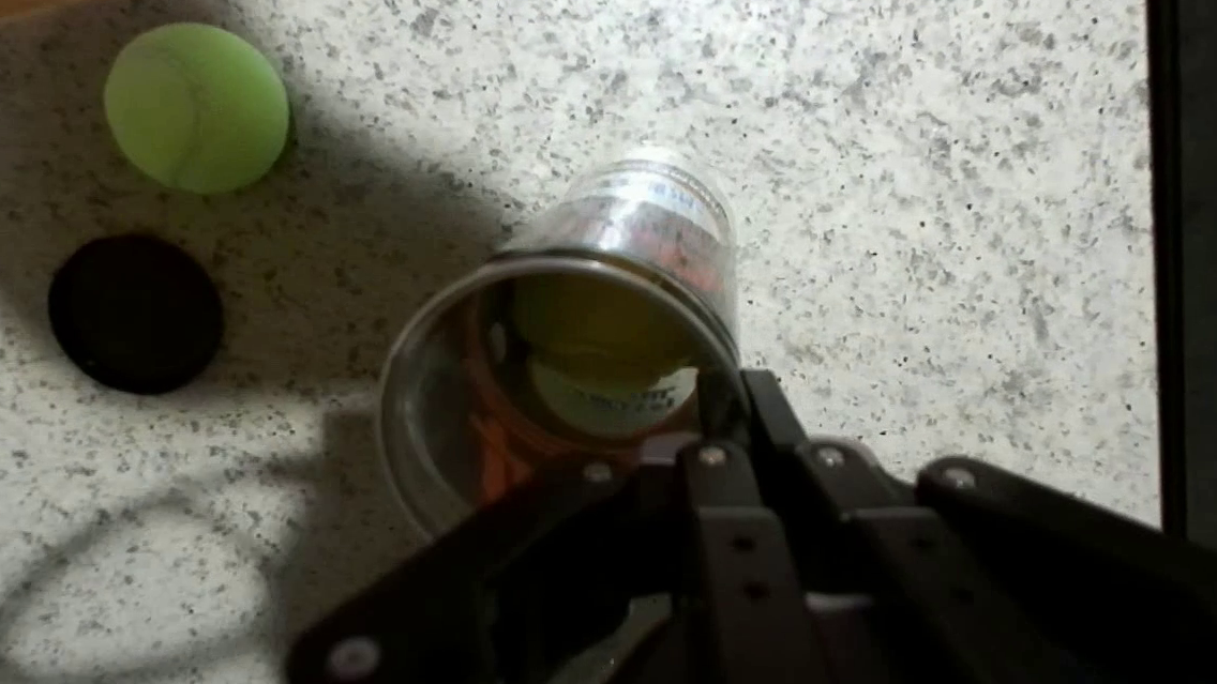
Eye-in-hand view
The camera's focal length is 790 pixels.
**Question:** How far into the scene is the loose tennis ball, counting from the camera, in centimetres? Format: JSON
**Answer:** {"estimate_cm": 29.6}

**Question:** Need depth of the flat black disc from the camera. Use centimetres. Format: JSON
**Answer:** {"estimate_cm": 37.1}

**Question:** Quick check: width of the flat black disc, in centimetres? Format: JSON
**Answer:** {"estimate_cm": 7.6}

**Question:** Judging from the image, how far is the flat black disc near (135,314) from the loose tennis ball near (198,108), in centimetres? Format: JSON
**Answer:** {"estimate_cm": 12.6}

